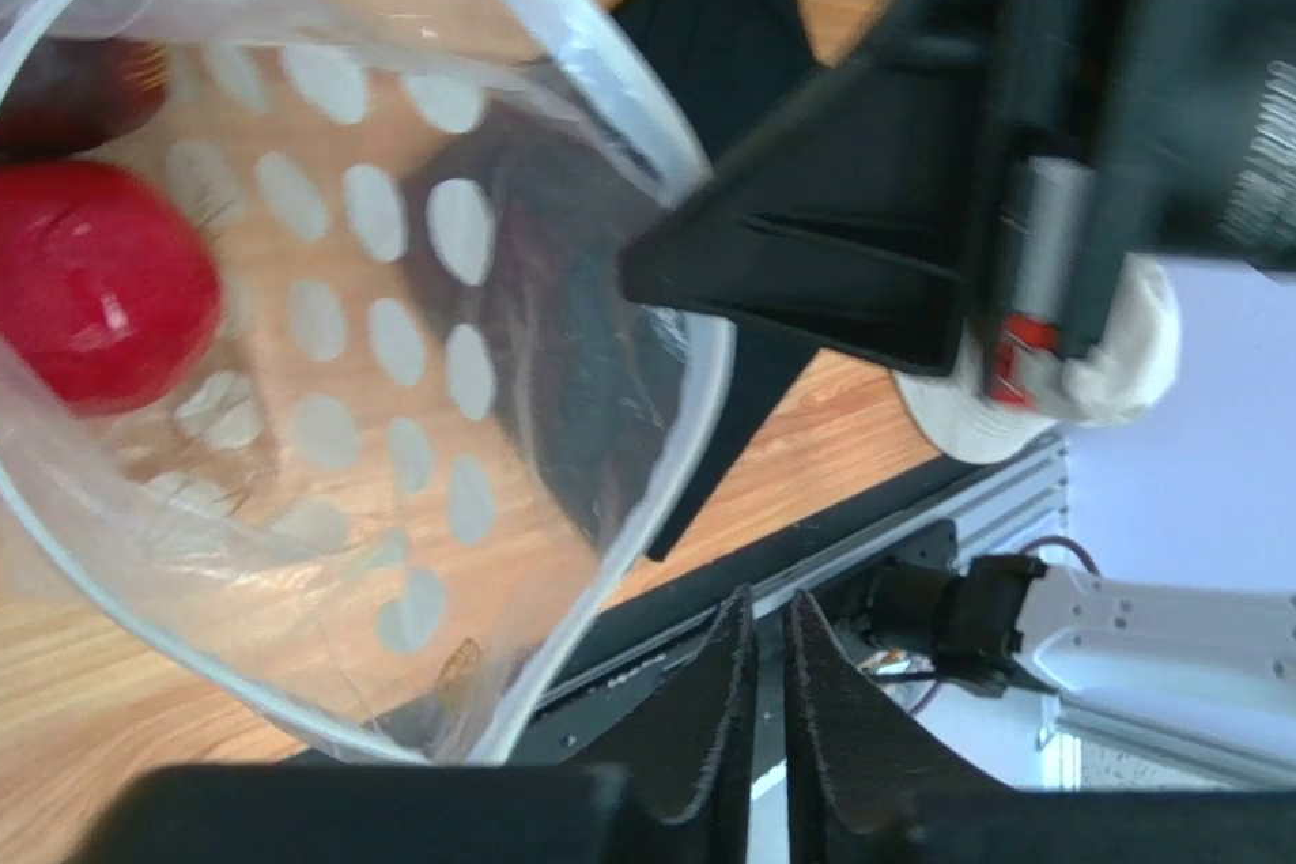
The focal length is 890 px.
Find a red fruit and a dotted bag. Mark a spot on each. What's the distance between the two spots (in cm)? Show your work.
Red fruit: at (90, 280), depth ≈ 24.3 cm
Dotted bag: at (356, 521), depth ≈ 37.2 cm
Gap across the image ≈ 7.3 cm
Depth gap = 37.2 - 24.3 = 12.9 cm
Straight-line distance = √(gap across the image² + depth gap²) = √(7.3² + 12.9²) = 14.8 cm
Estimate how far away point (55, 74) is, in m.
0.238
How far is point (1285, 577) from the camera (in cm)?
75.0
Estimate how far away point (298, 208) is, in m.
0.335
